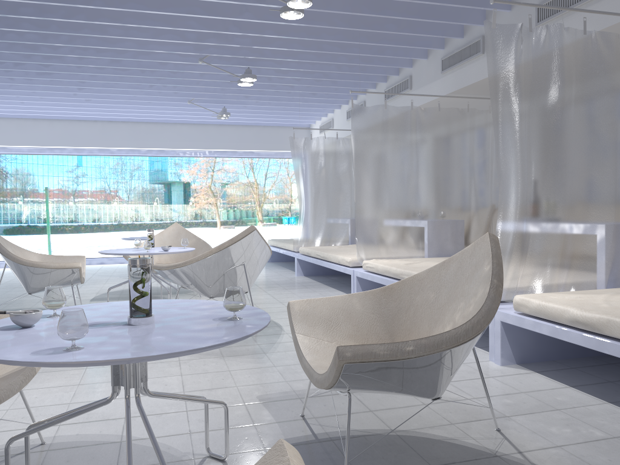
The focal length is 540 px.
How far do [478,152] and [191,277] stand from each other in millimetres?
3171

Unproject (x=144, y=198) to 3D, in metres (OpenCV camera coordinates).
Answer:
(-3.40, -0.69, 11.02)

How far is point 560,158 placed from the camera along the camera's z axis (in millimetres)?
3017

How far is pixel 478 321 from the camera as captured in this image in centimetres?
159

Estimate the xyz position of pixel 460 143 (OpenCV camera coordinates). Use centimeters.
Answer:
(149, -89, 533)

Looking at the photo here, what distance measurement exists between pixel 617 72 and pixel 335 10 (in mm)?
2163

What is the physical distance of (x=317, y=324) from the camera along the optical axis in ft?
7.26

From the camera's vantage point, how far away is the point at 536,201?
9.89 feet

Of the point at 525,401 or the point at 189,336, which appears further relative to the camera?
the point at 525,401

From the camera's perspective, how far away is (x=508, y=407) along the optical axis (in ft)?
7.53

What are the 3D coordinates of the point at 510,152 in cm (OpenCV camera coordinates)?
(110, -44, 296)

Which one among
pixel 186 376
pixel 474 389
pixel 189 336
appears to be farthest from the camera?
pixel 186 376

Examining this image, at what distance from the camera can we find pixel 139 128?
926cm

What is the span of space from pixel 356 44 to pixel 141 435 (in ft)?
14.7

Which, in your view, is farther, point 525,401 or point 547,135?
point 547,135

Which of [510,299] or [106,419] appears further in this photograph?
[510,299]

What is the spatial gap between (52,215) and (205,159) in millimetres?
3188

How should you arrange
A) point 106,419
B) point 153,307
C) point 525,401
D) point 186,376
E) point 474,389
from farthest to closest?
point 186,376, point 474,389, point 525,401, point 106,419, point 153,307

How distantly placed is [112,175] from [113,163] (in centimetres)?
26

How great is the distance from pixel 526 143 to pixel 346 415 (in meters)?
1.81

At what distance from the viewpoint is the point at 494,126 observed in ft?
9.74

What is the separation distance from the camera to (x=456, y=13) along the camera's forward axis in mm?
4597

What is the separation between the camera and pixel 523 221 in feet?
9.66
